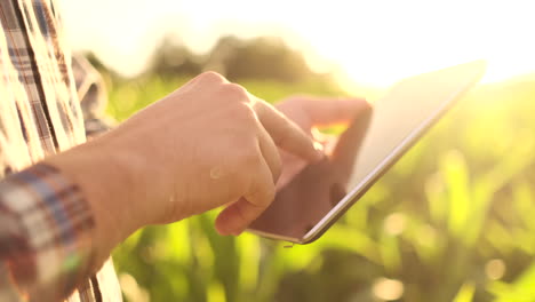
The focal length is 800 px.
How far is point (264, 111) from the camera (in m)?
0.464
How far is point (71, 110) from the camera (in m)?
0.496
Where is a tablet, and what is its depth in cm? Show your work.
Pixel: (362, 155)
Endpoints: (269, 237), (481, 61)
Apparent size = √((481 − 269)² + (237 − 61)²) = 276 px
True size ≈ 19.0 cm
Distance = focal length × true size / apparent size = 800 × 19.0 / 276 = 55.1 cm
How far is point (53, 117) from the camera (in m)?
0.472
